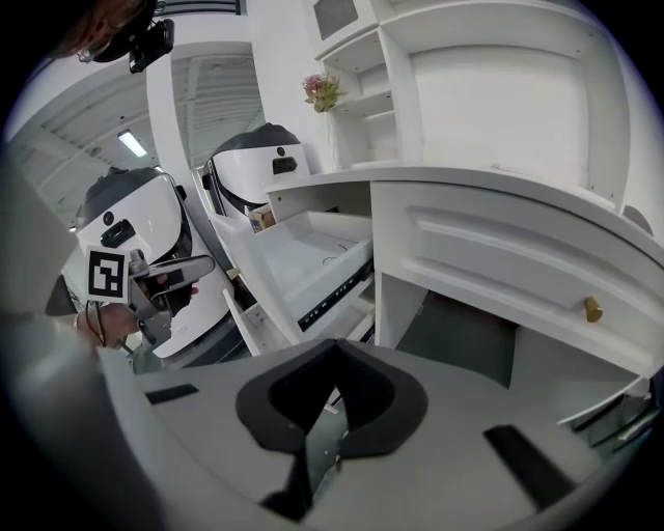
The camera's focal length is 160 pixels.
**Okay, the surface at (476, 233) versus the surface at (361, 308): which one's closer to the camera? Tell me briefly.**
The surface at (476, 233), by the look of it.

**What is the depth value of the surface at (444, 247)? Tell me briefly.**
Roughly 6.5 inches from the viewpoint.

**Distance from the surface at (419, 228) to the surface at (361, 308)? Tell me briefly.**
About 14.5 inches.

